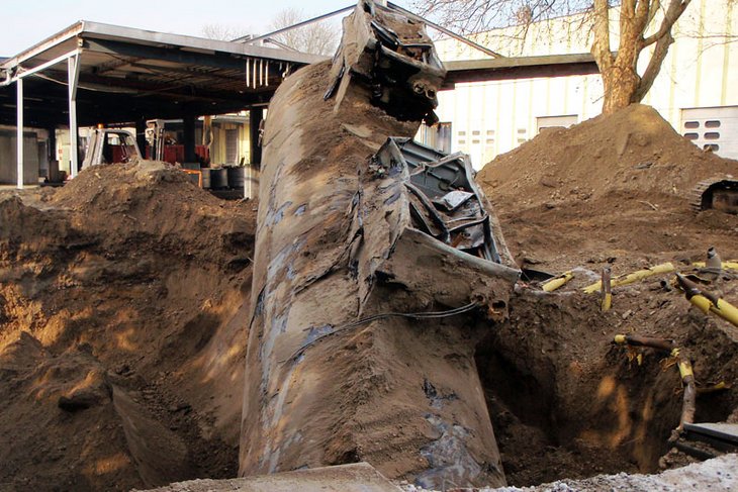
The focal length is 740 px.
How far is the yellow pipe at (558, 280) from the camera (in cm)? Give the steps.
Edge pixels: (542, 289), (573, 275)
Real size ~ 28.3 cm
Size in the image = sqrt((573 - 542)**2 + (289 - 275)**2) = 34 px
Depth = focal length * real size / size in the image = 740 * 28.3 / 34 = 615.9 cm
